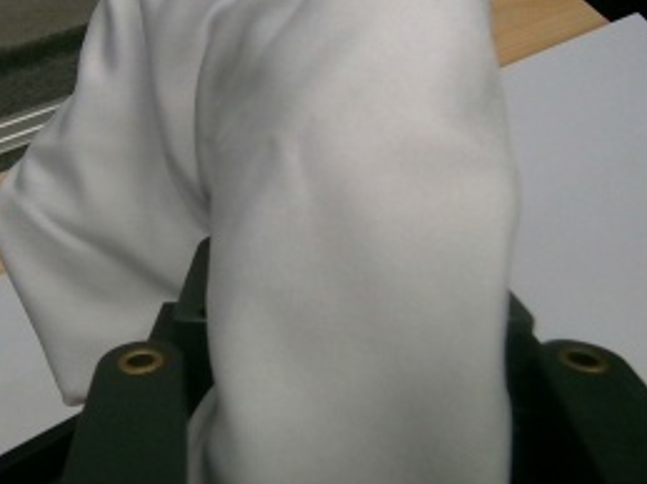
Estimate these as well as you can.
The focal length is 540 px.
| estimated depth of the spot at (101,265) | 0.140 m |
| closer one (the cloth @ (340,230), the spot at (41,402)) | The cloth @ (340,230) |
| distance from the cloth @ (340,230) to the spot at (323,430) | 0.027 m |
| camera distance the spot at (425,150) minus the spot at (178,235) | -0.053 m |
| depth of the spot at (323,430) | 0.071 m |
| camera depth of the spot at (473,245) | 0.077 m |
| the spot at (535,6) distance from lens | 0.589 m |
